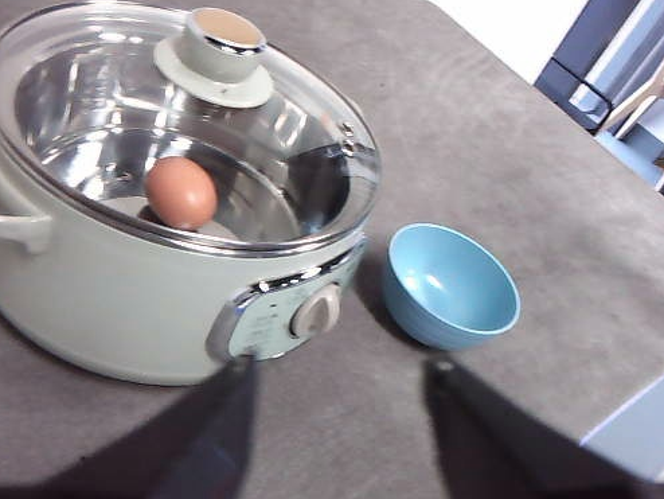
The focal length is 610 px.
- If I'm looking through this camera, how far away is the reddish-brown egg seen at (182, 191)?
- about 39.2 cm
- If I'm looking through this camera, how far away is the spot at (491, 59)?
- about 104.8 cm
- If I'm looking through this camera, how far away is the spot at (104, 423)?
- about 36.2 cm
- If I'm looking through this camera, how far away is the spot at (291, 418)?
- about 40.5 cm
